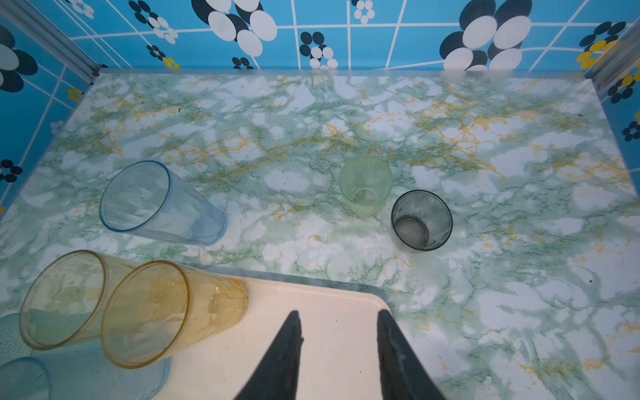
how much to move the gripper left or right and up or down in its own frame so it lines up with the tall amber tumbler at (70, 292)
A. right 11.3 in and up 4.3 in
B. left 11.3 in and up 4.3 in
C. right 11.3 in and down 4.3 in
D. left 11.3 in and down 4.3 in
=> D
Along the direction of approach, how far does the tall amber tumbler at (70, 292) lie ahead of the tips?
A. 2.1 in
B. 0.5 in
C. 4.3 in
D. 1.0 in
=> C
